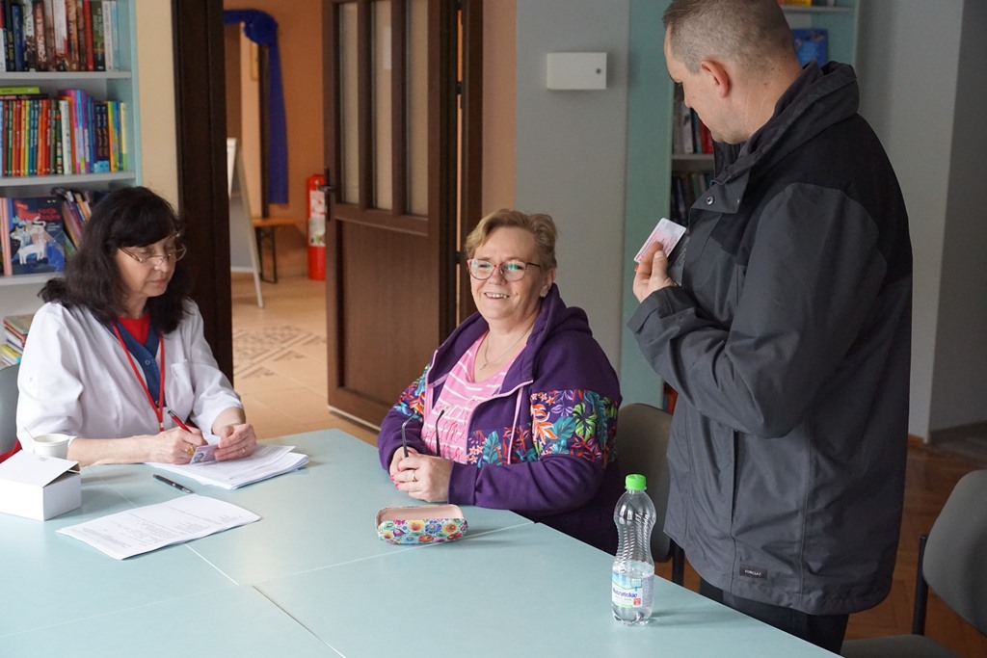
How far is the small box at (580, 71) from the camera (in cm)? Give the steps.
Endpoints: (545, 71), (607, 71)
Actual size ≈ 25.5 cm
Size in pixels = 607 - 545 = 62 px
Focal length ≈ 1230 px
Depth = focal length × actual size / size in pixels = 1230 × 25.5 / 62 = 505.9 cm
